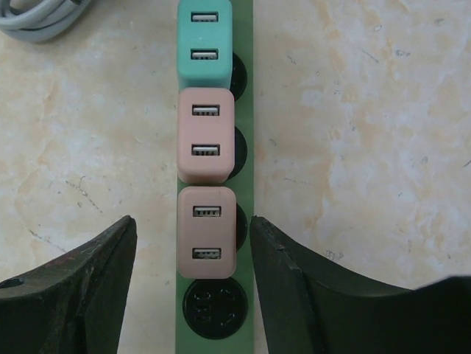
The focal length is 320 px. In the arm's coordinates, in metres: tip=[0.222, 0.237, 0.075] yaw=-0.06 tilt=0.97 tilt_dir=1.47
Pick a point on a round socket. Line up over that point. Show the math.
Round socket: pixel (215, 305)
Where the gripper would land: (194, 223)
Error right in the picture: about 0.013 m
Error up in the picture: about -0.045 m
Picture right, in the arm's axes = (cos(yaw), sin(yaw)) = (cos(-0.06), sin(-0.06)) = (0.998, -0.060)
Picture up, in the arm's axes = (-sin(yaw), cos(yaw)) = (0.060, 0.998)
Move = error right * picture right + error up * picture up = 0.013 * (0.998, -0.060) + (-0.045) * (0.060, 0.998) = (0.010, -0.046) m
Target = tip + move = (0.222, 0.237) + (0.010, -0.046) = (0.232, 0.191) m
Distance to move = sqrt(0.010^2 + (-0.046)^2) = 0.047 m
Lined up before moving (within 0.02 m)? 0.047 >= 0.02, so no
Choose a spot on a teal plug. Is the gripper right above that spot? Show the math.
Teal plug: pixel (204, 16)
Where the gripper would land: (194, 223)
Error right in the picture: about 0.003 m
Error up in the picture: about 0.094 m
Picture right, in the arm's axes = (cos(yaw), sin(yaw)) = (cos(-0.06), sin(-0.06)) = (0.998, -0.060)
Picture up, in the arm's axes = (-sin(yaw), cos(yaw)) = (0.060, 0.998)
Move = error right * picture right + error up * picture up = 0.003 * (0.998, -0.060) + 0.094 * (0.060, 0.998) = (0.009, 0.094) m
Target = tip + move = (0.222, 0.237) + (0.009, 0.094) = (0.231, 0.331) m
Distance to move = sqrt(0.009^2 + 0.094^2) = 0.094 m
Lined up (within 0.02 m)? 0.094 >= 0.02, so no
